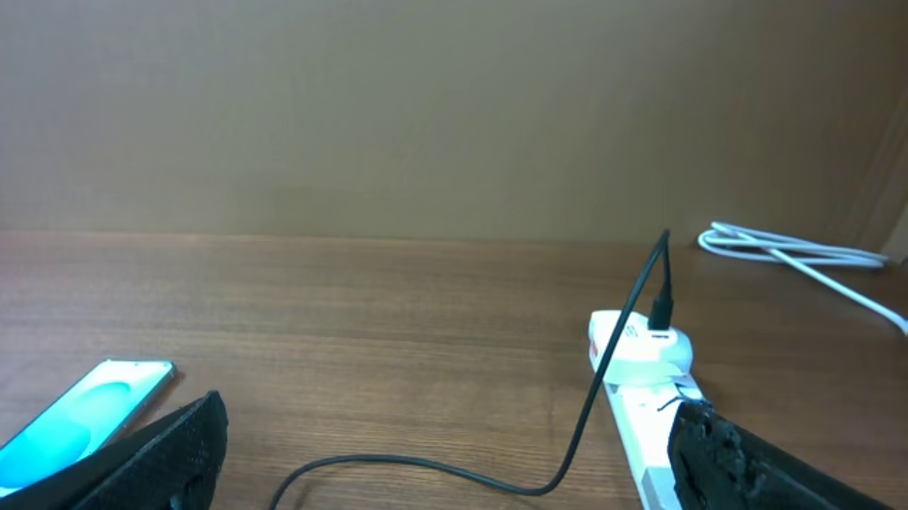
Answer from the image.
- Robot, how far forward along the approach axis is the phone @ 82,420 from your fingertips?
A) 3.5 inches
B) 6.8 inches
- B)
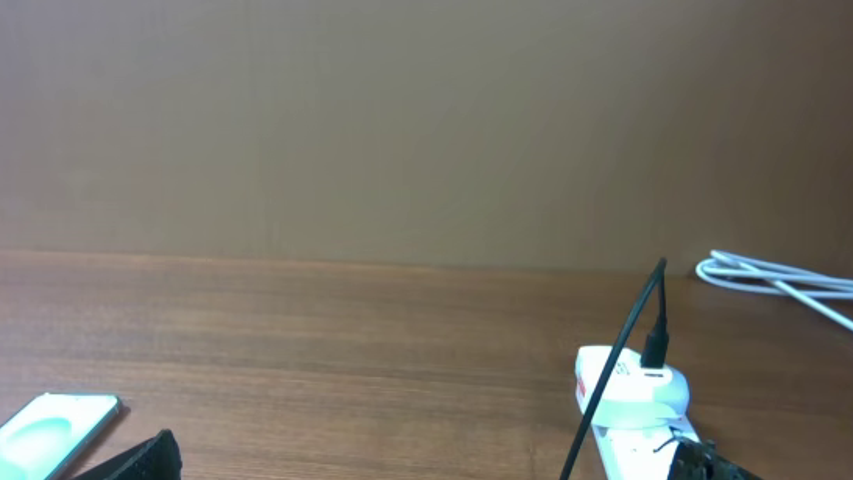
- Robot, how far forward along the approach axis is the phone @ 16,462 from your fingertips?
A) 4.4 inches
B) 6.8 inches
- B)
